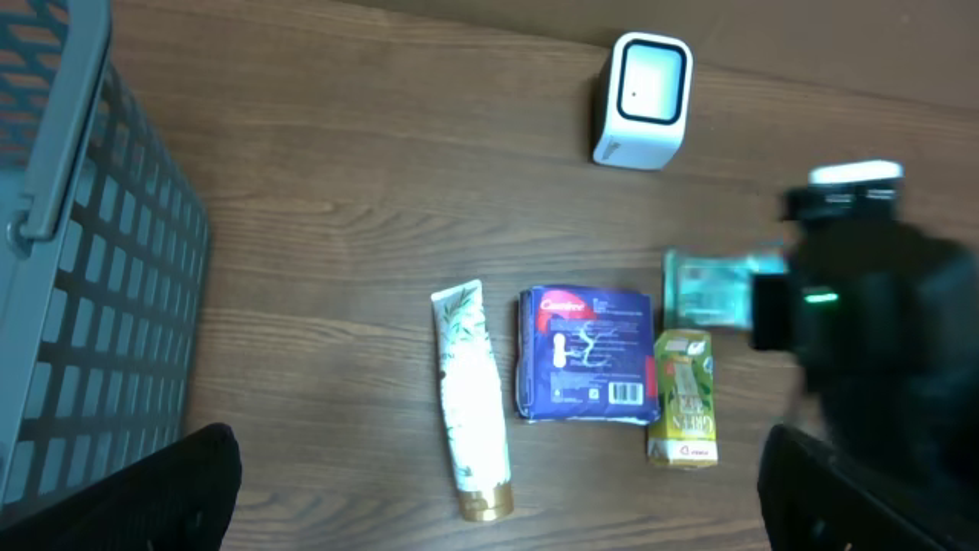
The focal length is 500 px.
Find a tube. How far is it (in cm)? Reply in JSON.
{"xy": [470, 392], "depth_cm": 44.4}
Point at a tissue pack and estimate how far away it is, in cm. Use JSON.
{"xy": [586, 366], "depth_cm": 45.7}
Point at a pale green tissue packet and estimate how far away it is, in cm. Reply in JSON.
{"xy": [712, 300], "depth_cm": 48.9}
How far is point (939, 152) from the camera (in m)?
0.66
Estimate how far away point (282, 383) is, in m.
0.47
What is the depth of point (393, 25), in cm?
58.1
